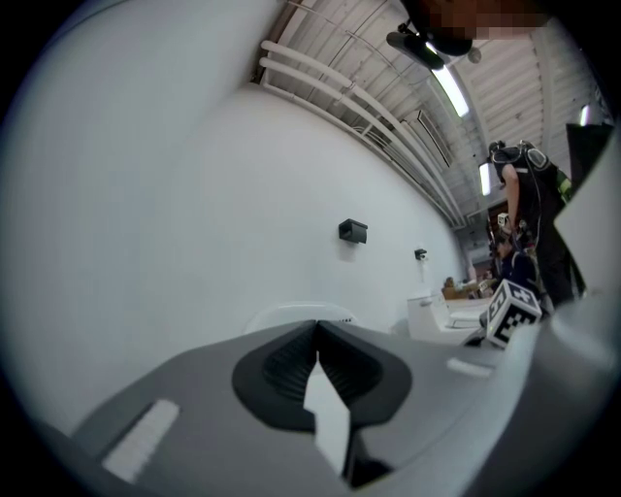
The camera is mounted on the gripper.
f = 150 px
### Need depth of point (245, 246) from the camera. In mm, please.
612 mm or so.

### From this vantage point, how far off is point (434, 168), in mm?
Around 1937 mm.

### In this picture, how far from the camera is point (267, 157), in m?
Roughly 0.81 m.

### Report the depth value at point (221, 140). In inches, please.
Roughly 27 in.

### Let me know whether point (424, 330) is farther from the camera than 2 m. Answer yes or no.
No.

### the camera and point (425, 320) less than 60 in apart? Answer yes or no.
Yes.

